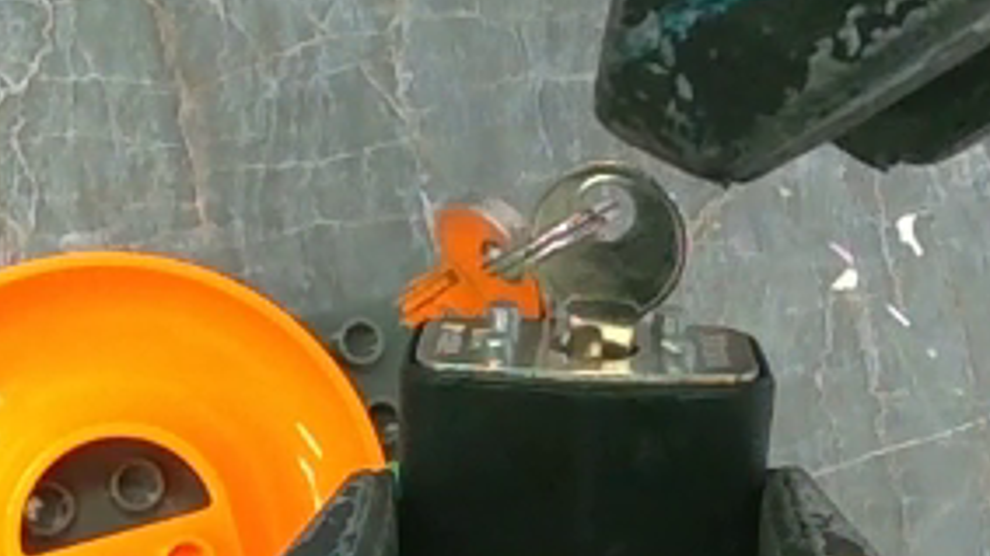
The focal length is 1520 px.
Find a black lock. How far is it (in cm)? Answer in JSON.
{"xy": [582, 424], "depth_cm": 13.2}
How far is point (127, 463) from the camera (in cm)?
25.5
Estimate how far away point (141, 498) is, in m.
0.26
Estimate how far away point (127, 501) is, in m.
0.25
